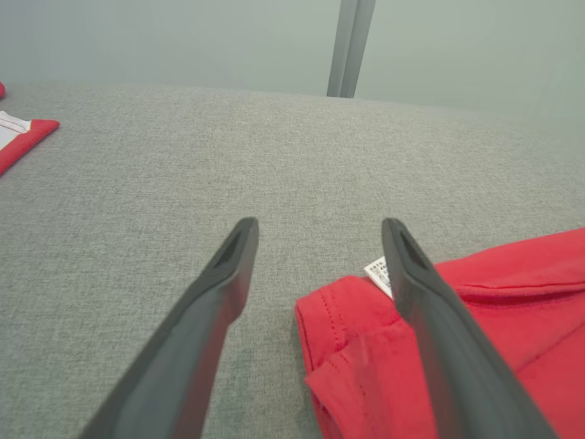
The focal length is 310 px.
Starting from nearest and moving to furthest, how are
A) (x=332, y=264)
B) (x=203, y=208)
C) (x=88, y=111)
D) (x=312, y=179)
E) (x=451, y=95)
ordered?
(x=332, y=264) < (x=203, y=208) < (x=312, y=179) < (x=88, y=111) < (x=451, y=95)

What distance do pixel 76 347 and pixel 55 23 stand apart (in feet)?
2.25

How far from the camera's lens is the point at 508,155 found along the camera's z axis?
30.8 centimetres

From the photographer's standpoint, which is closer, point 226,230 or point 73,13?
point 226,230

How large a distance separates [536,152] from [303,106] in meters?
0.27

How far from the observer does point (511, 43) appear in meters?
0.65

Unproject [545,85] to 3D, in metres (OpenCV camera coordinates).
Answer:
(0.644, -0.342, 0.725)

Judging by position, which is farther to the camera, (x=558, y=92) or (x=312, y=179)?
(x=558, y=92)

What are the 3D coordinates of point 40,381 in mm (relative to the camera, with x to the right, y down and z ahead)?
(-109, 70, 136)

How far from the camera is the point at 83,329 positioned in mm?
152

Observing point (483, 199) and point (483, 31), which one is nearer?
point (483, 199)

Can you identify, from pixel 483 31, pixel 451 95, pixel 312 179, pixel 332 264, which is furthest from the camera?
pixel 451 95

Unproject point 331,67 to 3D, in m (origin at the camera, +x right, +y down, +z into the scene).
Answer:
(0.085, -0.332, 0.661)

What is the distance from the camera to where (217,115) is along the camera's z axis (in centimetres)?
30.8

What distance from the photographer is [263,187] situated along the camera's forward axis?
9.10 inches

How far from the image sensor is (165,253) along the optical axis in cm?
18.4

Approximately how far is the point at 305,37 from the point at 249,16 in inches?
4.59

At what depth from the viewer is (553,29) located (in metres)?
0.63

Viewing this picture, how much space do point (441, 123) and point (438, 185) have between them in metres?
0.14

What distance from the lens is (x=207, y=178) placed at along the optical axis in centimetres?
23.2

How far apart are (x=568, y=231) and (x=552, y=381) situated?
0.394 ft

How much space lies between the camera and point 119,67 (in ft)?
2.06

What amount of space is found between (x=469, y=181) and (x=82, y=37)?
0.71 meters
